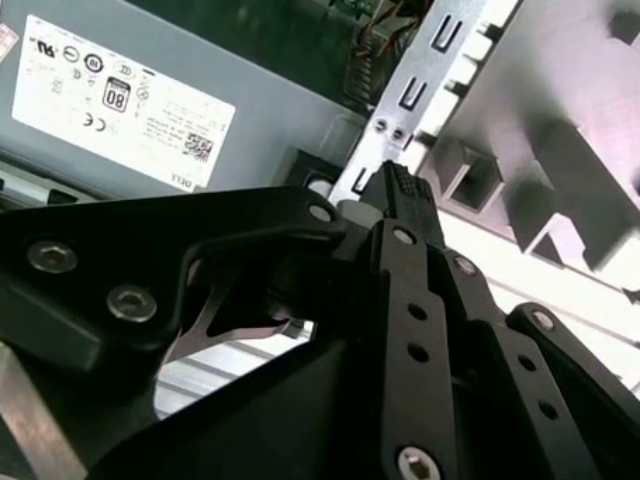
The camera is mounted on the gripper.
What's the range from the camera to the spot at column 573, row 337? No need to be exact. About 12 cm.
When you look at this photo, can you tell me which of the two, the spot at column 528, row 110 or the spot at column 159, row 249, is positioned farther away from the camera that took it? The spot at column 528, row 110.
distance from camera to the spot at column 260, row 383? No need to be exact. About 8 cm.
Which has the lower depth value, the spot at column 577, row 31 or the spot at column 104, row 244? The spot at column 104, row 244.
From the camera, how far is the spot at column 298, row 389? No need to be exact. About 8 cm.
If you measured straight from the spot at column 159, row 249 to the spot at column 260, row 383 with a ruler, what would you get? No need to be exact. About 3 cm.
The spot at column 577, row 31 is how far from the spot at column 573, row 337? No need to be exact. About 27 cm.
